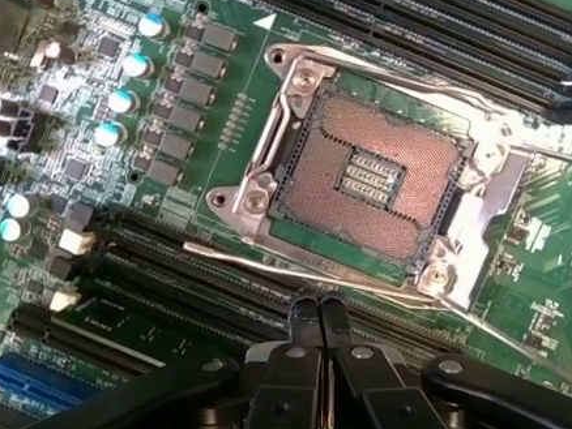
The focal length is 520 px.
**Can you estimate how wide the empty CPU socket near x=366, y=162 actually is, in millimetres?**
Roughly 58 millimetres.

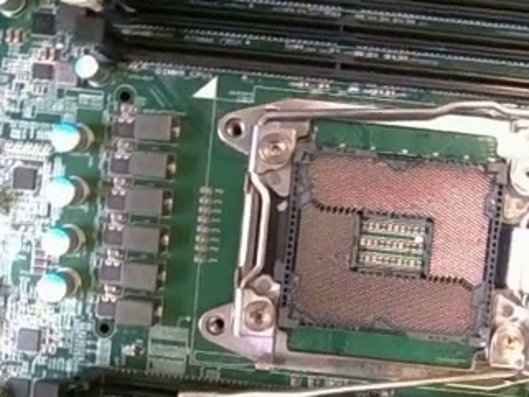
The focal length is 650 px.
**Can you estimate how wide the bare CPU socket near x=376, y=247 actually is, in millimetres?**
Roughly 58 millimetres.

